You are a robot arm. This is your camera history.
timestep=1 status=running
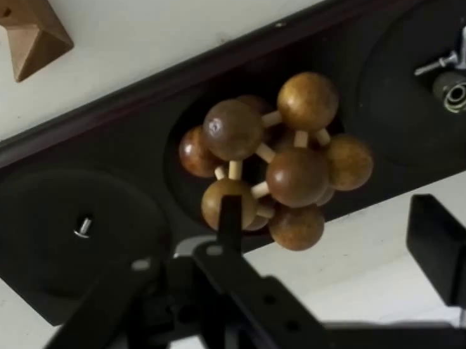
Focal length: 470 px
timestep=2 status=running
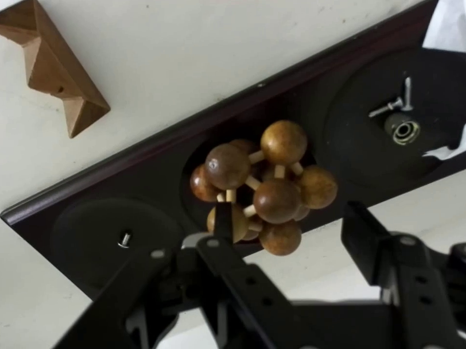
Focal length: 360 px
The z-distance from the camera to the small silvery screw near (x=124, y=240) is 9.4 inches.
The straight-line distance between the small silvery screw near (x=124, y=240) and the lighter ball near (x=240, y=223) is 3.8 inches.
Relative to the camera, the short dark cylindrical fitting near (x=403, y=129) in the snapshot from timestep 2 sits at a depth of 8.2 inches.
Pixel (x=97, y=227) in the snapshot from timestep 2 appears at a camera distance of 9.1 inches.
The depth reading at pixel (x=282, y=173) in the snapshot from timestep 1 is 6.7 inches.
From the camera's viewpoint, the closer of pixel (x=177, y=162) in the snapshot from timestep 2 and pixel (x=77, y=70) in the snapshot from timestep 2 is pixel (x=77, y=70) in the snapshot from timestep 2.
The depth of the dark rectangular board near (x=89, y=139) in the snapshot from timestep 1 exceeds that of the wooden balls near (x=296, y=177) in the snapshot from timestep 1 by 1.4 inches.
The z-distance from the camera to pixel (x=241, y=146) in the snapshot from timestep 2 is 7.6 inches.
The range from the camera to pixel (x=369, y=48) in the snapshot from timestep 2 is 7.3 inches.
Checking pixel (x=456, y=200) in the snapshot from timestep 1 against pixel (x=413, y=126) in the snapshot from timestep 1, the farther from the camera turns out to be pixel (x=456, y=200) in the snapshot from timestep 1.
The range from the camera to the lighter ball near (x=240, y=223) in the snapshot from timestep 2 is 7.3 inches.
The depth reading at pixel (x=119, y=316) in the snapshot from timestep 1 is 3.8 inches.
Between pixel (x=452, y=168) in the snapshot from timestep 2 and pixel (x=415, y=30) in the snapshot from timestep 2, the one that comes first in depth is pixel (x=415, y=30) in the snapshot from timestep 2.
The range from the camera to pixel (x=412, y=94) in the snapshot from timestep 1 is 8.4 inches.
